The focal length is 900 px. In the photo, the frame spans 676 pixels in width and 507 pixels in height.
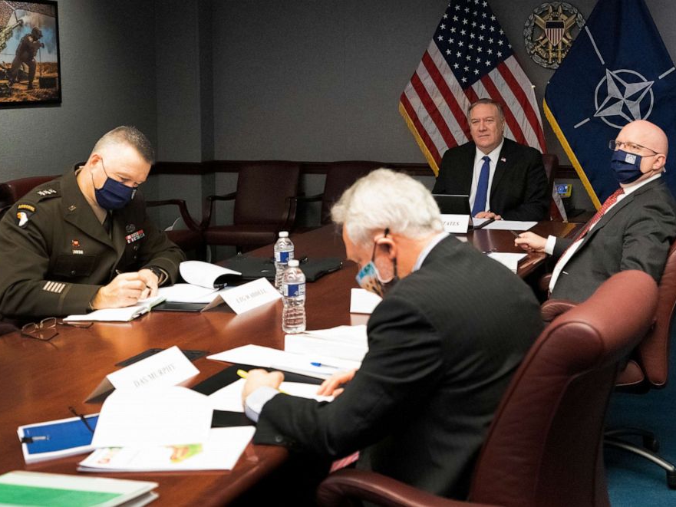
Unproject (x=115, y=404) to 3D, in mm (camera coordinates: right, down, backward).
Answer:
(-472, 320, -1917)

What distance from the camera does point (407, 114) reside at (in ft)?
22.4

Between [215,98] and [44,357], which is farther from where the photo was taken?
[215,98]

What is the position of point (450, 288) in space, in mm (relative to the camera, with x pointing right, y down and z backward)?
(220, 69, -1767)

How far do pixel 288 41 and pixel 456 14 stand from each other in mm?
1461

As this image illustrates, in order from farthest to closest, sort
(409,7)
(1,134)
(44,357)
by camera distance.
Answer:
(409,7), (1,134), (44,357)

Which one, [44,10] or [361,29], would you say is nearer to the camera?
[44,10]

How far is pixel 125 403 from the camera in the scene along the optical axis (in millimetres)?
1920

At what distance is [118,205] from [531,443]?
2091 millimetres

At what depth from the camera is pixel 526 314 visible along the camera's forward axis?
6.07 ft

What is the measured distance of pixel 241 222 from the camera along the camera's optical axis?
23.7ft

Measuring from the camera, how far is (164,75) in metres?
7.41

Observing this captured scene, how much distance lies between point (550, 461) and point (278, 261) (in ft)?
6.15

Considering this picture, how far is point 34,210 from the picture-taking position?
3211mm

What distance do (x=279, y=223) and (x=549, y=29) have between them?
2469 mm

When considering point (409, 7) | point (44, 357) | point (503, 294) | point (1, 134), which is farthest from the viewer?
point (409, 7)

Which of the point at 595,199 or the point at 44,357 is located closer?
the point at 44,357

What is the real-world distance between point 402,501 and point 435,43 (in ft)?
17.9

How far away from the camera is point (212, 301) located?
300 cm

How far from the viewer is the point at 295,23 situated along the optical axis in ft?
24.0

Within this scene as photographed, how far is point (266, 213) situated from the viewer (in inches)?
281

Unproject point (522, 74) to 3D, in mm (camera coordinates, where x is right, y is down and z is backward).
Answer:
(1349, -1309, -6570)

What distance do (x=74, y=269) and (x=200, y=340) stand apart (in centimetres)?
94
